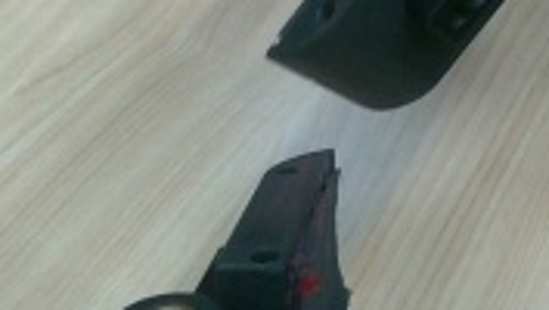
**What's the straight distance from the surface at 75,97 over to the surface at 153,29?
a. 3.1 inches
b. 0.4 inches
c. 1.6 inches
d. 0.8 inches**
c

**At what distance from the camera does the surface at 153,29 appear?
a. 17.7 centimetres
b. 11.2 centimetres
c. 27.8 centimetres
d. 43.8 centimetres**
c

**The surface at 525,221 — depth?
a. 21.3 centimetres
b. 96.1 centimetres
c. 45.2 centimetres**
a

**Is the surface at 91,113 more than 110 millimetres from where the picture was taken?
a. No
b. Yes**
b

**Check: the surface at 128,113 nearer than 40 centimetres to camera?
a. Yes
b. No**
a

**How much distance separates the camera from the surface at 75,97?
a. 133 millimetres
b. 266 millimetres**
b

